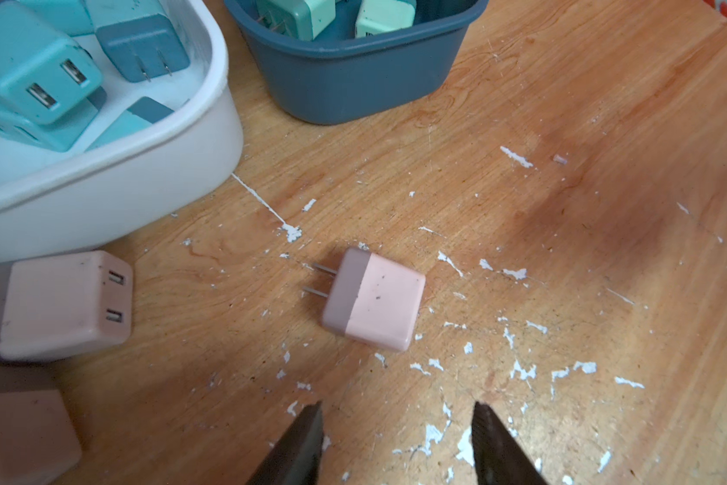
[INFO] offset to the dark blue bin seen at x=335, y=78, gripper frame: 3.3 centimetres to the left, 9.5 centimetres up and 12.9 centimetres forward
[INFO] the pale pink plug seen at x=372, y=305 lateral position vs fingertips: 1.0 centimetres to the left
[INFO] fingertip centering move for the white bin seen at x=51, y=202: 13.4 centimetres to the left and 5.3 centimetres up
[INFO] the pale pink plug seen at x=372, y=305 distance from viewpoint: 14.4 centimetres
